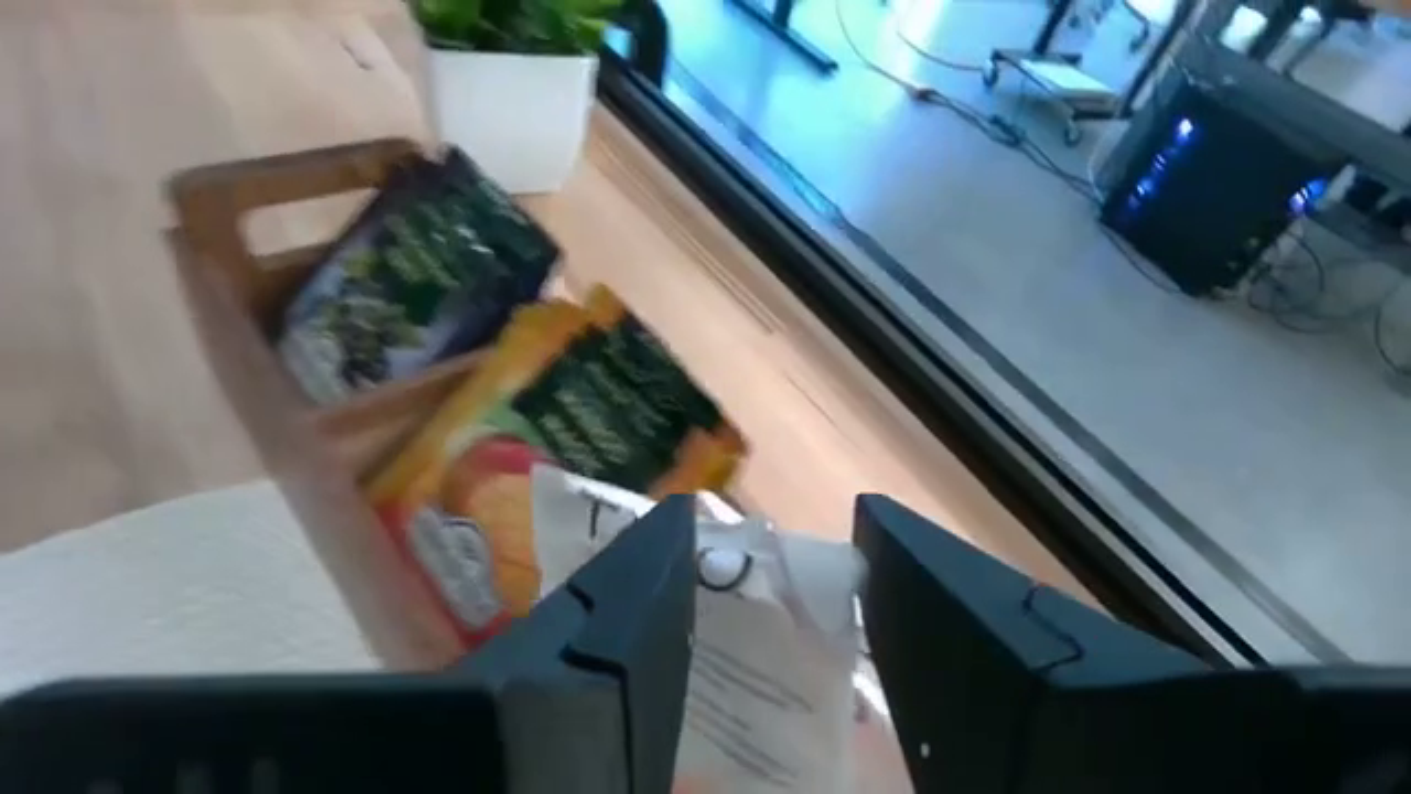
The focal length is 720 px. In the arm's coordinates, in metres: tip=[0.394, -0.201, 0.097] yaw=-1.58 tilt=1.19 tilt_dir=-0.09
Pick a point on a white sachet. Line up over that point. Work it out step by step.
White sachet: pixel (759, 640)
Spot straight below the gripper: (674, 776)
Error right in the image ≈ -0.004 m
Error up in the image ≈ -0.018 m (measured in the arm's xy plane; from this camera angle, the point appears above the landing spot)
Image right, in the arm's axes = (cos(yaw), sin(yaw)) = (cos(-1.58), sin(-1.58)) = (-0.009, -1.000)
Image up, in the arm's axes = (-sin(yaw), cos(yaw)) = (1.000, -0.009)
Move = error right × image right + error up × image up = -0.004 × (-0.009, -1.000) + (-0.018) × (1.000, -0.009) = (-0.018, 0.004) m
Goal = tip + move = (0.394, -0.201) + (-0.018, 0.004) = (0.376, -0.197) m
Distance to move = √((-0.018)² + 0.004²) = 0.018 m
Lined up before moving (within 0.02 m)? 0.018 < 0.02, so yes
